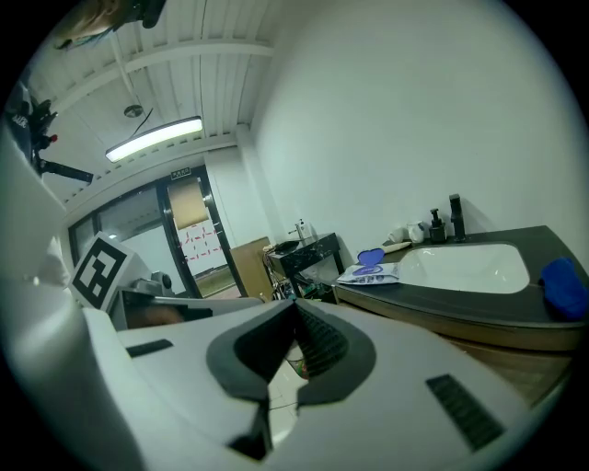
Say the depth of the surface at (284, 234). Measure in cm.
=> 197.0
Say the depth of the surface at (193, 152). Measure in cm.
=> 170.8
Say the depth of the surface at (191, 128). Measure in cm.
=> 115.5
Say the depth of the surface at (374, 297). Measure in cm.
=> 34.9
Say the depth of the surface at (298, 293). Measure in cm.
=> 91.3
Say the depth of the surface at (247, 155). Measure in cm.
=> 186.7
